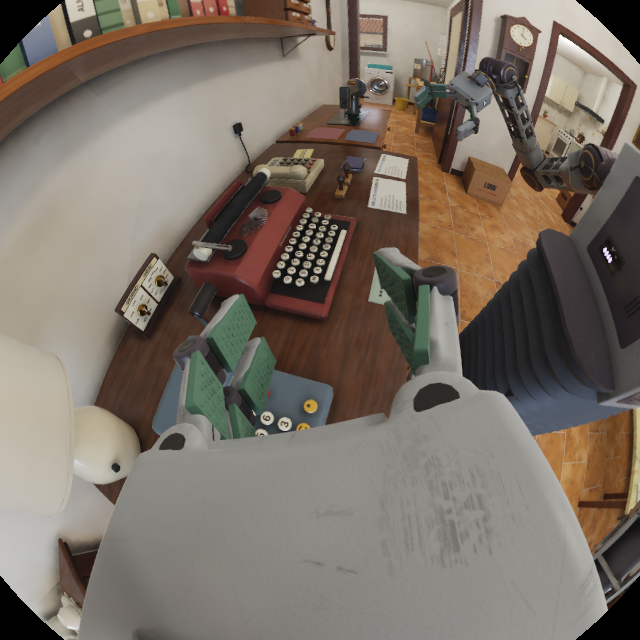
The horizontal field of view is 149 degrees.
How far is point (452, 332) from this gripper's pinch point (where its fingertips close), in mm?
79

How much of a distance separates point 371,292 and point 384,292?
0.090ft

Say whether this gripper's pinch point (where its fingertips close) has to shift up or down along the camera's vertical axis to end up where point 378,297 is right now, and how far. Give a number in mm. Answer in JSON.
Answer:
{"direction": "up", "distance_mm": 48}

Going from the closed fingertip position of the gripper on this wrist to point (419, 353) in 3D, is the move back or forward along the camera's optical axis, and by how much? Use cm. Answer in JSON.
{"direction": "back", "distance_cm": 7.8}

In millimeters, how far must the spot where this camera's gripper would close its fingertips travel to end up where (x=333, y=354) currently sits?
319

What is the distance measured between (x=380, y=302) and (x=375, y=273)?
0.246 feet

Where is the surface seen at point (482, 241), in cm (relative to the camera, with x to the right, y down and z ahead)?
(129.2, -62.4, 159.9)

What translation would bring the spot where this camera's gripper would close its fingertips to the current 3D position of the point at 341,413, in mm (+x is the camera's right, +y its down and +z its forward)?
(36, 154, 261)

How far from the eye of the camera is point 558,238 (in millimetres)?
292

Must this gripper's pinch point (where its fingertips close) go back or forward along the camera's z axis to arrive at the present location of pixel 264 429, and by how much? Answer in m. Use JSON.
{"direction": "forward", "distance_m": 0.208}

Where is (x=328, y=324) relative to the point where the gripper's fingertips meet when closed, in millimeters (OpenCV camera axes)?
(16, 7, 342)

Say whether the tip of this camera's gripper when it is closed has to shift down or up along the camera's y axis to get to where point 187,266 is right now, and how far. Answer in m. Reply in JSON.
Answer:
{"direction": "up", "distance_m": 0.110}

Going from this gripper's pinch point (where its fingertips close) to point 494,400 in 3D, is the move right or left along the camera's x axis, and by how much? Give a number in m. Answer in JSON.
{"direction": "right", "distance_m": 0.027}

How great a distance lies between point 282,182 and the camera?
668mm

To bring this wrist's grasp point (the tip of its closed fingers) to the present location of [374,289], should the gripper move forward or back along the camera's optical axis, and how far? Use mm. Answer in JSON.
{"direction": "forward", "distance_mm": 373}

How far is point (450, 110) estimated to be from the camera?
160.4cm

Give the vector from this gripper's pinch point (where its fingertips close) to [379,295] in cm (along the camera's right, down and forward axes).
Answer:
(12.2, -5.2, 36.5)

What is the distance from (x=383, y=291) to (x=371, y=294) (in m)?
0.027

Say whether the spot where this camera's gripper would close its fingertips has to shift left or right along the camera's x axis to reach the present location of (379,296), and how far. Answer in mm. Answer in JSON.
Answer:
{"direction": "right", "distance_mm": 122}

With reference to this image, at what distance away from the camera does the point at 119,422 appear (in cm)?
32.4
